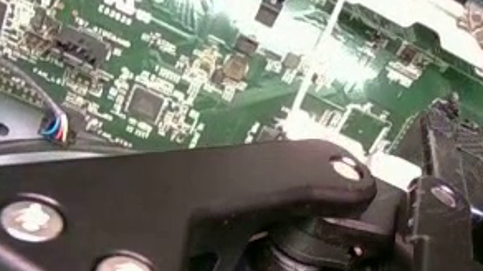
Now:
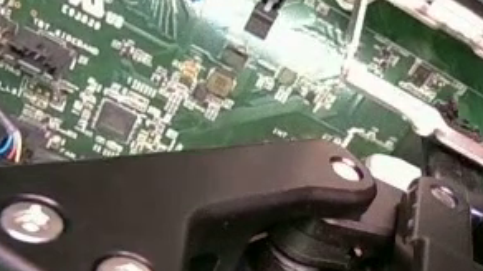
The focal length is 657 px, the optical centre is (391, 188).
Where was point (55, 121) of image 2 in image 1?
[93, 106]
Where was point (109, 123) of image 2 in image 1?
[140, 106]
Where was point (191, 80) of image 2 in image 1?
[209, 66]
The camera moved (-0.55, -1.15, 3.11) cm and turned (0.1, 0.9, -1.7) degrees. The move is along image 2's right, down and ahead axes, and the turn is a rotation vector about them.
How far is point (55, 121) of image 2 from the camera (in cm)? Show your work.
Match in image 1: (93, 106)
Lens distortion: small
With the camera's turn undone = (93, 106) rotated by (-0.1, -0.9, 1.7) degrees = (83, 98)
Shift in x = 83 − 55 = 28 px
Pixels from centre = 83 − 391 = -308 px
Depth = (focal length × move right − pixels from centre × move ahead) / shift = (657 × (-0.55) − (-308) × 3.11) / 28 = (-361.35 − (-957.88)) / 28 = 596.53 / 28 = 21.3 cm
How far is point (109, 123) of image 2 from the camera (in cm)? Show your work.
Match in image 1: (140, 106)
Lens distortion: small
With the camera's turn undone = (140, 106) rotated by (-0.1, -0.9, 1.7) degrees = (131, 99)
Shift in y = 99 − 123 = -24 px
Pixels from centre = 99 − 188 = -89 px
Depth = (focal length × move down − pixels from centre × move ahead) / shift = (657 × (-1.15) − (-89) × 3.11) / (-24) = (-755.55 − (-276.79)) / (-24) = -478.76 / (-24) = 19.9 cm
